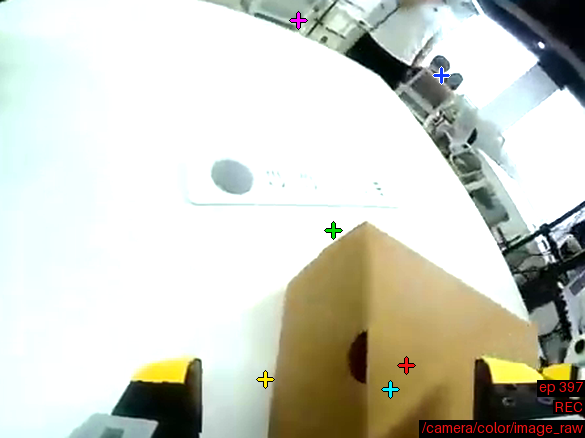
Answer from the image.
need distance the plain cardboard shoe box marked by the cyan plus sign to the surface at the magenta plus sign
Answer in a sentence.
Measured in 3D, the distance from the plain cardboard shoe box marked by the cyan plus sign to the surface at the magenta plus sign is 96.4 inches.
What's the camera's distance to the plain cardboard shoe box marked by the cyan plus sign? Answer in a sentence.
The camera depth at the plain cardboard shoe box marked by the cyan plus sign is 3.6 inches.
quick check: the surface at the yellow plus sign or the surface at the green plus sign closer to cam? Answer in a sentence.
Comparing how far the surface at the yellow plus sign and the surface at the green plus sign are from the camera, the nearer is the surface at the yellow plus sign.
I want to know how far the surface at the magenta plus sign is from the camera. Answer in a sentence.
Measured from the camera, the surface at the magenta plus sign is 72.9 inches away.
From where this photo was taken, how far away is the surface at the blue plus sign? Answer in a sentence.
Relative to the camera, the surface at the blue plus sign sits at a depth of 94.9 inches.
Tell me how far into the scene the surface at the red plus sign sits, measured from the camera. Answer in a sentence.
The estimated depth of the surface at the red plus sign from the camera is 4.0 inches.
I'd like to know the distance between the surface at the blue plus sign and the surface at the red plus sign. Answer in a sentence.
In the real scene, the surface at the blue plus sign and the surface at the red plus sign are separated by 127.0 inches, point to point.
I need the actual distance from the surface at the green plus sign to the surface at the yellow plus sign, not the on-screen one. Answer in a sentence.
The distance separating the surface at the green plus sign and the surface at the yellow plus sign is roughly 6.5 inches.
